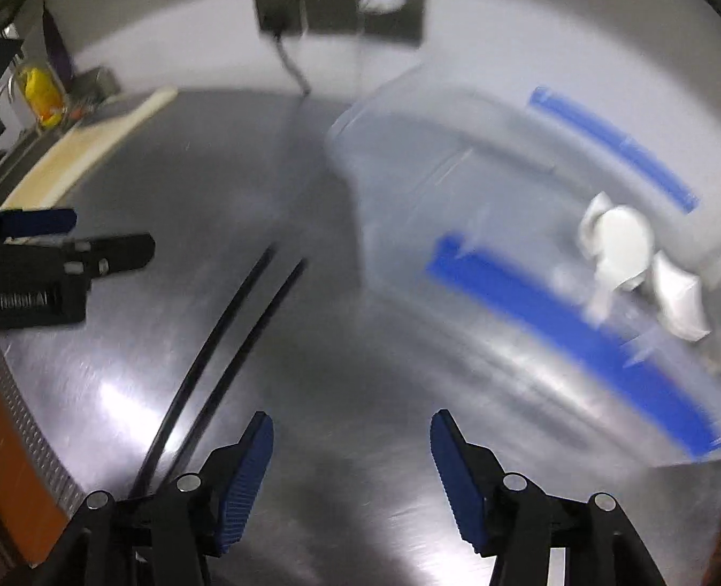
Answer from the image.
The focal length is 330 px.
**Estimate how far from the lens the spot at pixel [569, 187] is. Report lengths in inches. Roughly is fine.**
14 inches.

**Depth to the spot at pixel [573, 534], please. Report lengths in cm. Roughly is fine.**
I'd say 5 centimetres.

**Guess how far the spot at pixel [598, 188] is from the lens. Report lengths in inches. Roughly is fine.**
Close to 13 inches.

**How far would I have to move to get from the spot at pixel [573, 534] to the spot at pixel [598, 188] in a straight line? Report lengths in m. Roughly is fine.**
It's about 0.43 metres.

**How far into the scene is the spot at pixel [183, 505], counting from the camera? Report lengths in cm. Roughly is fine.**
Approximately 6 centimetres.

